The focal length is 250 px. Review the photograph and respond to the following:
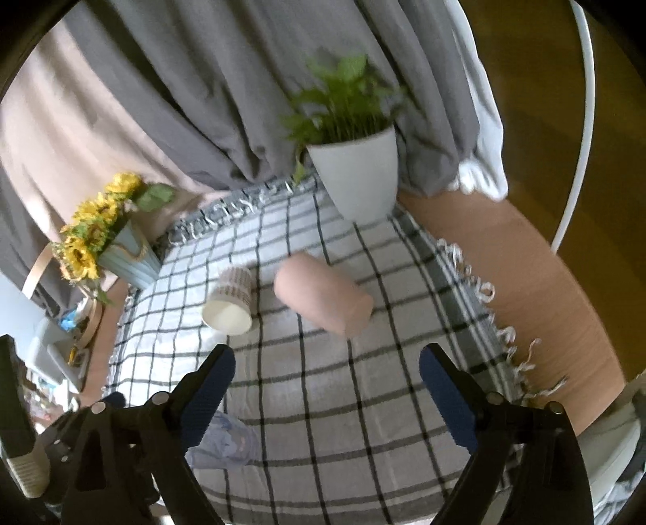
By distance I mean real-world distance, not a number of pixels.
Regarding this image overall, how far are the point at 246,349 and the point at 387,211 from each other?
1.021ft

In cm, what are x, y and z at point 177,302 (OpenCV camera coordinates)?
(-29.7, 5.1, 42.9)

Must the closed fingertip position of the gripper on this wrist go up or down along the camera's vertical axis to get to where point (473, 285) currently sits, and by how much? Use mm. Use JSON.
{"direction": "up", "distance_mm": 26}

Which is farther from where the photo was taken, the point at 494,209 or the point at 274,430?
the point at 494,209

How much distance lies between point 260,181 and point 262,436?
19.61 inches

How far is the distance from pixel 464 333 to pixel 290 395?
210 mm

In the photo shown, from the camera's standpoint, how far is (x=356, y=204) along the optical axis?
1.255 ft

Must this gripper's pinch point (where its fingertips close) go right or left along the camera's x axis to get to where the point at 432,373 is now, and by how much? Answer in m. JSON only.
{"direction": "right", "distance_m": 0.044}

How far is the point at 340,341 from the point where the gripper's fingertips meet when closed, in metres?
0.17

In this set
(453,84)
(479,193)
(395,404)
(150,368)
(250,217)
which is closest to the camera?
(395,404)

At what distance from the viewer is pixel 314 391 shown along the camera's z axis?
257 mm

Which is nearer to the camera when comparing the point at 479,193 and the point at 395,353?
the point at 395,353

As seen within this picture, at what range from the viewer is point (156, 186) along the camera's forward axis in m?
0.44

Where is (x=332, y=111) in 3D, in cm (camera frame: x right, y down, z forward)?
(0.8, -22.8, 28.9)

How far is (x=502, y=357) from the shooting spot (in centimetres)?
21.0

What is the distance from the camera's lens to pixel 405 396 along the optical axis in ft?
0.74

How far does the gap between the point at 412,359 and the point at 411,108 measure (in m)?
0.38

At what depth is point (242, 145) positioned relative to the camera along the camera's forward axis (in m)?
0.45

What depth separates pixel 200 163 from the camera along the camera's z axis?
0.45 meters

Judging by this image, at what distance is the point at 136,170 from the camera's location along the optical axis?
409 mm

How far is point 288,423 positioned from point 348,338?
0.392 feet

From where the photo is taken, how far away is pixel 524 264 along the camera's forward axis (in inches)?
10.83

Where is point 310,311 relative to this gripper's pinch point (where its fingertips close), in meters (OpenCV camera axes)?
(-0.019, 0.003, 0.149)

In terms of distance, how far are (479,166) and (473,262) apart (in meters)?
0.22

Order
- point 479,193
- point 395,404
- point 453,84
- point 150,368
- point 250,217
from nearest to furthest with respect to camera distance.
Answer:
point 395,404 < point 453,84 < point 150,368 < point 479,193 < point 250,217

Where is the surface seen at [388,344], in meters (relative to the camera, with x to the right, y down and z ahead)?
(0.070, 0.077, 0.268)
